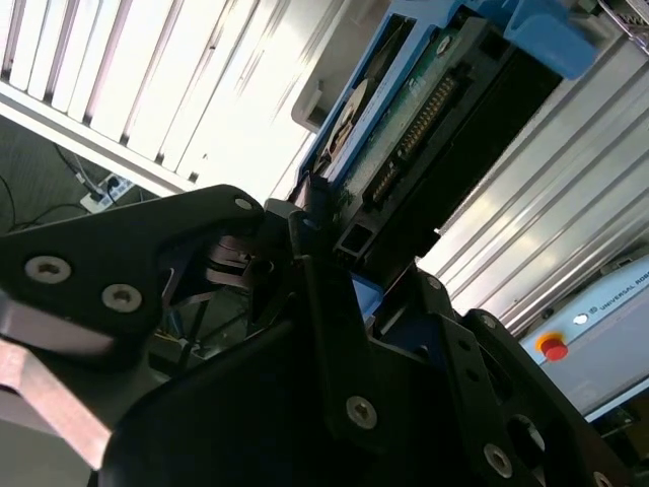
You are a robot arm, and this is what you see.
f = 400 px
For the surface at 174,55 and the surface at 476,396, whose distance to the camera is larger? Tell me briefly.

The surface at 174,55 is further away.

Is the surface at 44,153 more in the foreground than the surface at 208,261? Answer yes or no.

no

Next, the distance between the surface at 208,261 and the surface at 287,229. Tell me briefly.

Approximately 2.5 centimetres.

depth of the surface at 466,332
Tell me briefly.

That's 10.5 centimetres.

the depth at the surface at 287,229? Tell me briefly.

About 12.0 centimetres.

